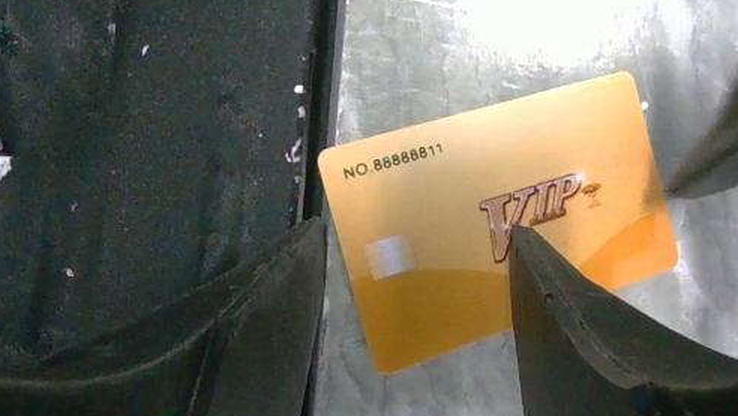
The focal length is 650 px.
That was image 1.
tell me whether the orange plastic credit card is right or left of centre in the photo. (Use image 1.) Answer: right
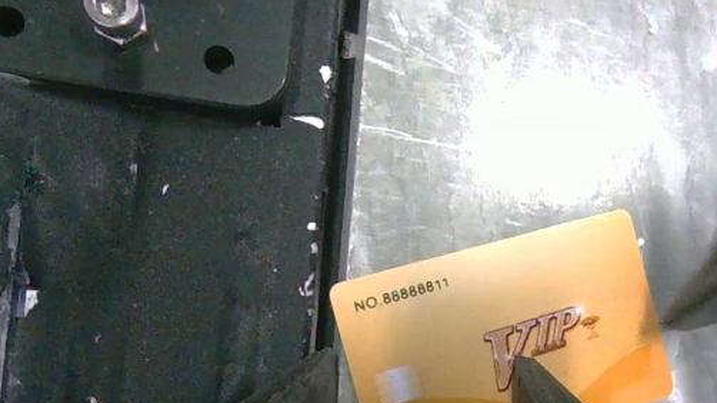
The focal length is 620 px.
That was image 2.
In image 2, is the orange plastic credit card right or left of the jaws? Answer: right
